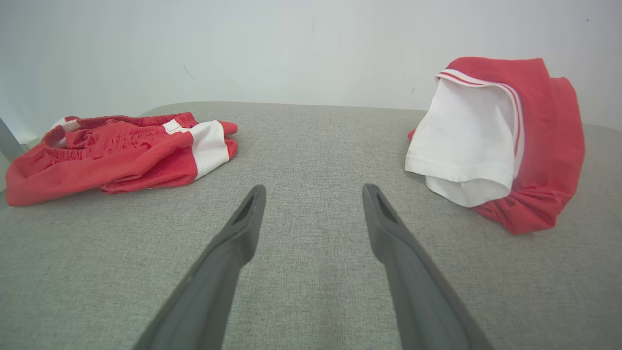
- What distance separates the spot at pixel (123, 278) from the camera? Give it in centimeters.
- approximately 17.8 cm
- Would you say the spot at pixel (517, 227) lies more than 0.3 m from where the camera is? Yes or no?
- no
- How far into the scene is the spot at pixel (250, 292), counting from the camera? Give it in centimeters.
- approximately 17.3 cm
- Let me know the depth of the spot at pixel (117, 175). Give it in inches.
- approximately 8.5 in
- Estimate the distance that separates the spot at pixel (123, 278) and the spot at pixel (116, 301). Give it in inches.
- approximately 0.7 in
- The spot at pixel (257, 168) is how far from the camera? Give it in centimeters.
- approximately 27.6 cm
